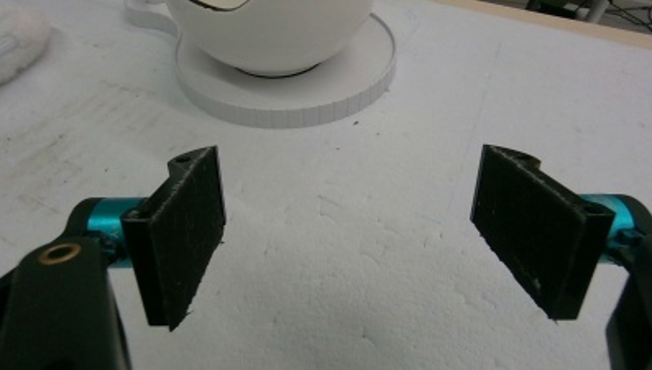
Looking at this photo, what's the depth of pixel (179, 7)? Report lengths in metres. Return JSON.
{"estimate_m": 0.196}
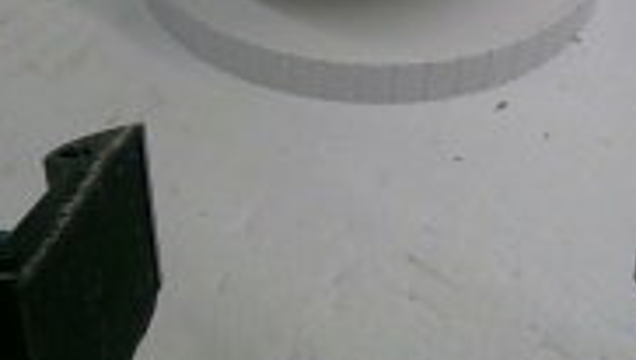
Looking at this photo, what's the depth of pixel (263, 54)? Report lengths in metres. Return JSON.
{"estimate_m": 0.231}
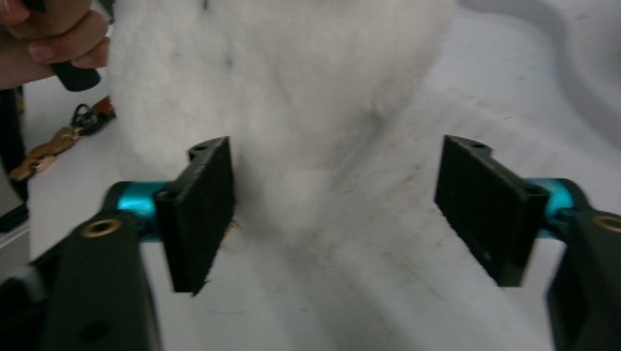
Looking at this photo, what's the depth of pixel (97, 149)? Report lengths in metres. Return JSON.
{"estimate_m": 0.256}
